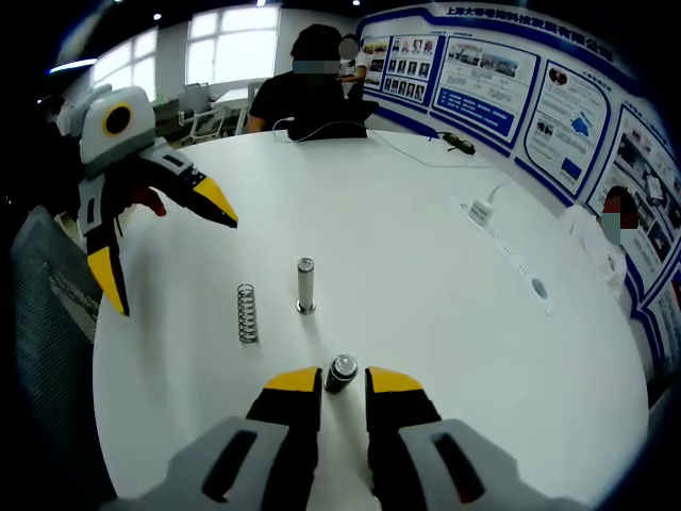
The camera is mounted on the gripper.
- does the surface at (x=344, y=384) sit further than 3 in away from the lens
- Yes
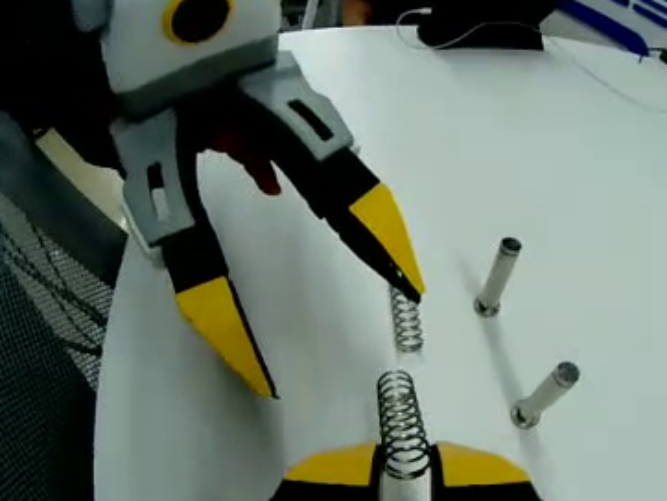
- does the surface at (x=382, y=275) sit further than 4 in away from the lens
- Yes
